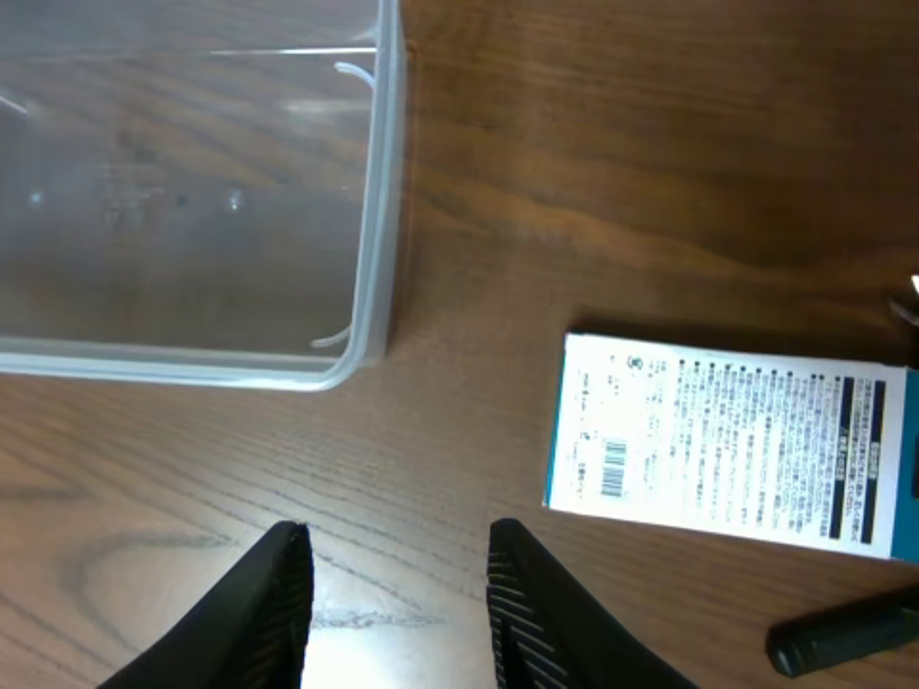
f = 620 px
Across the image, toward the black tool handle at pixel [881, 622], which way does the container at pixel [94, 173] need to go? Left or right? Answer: right
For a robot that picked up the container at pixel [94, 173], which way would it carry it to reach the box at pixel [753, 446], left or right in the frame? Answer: right
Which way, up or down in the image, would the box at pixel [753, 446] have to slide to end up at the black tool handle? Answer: down
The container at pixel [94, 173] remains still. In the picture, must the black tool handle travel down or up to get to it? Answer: up
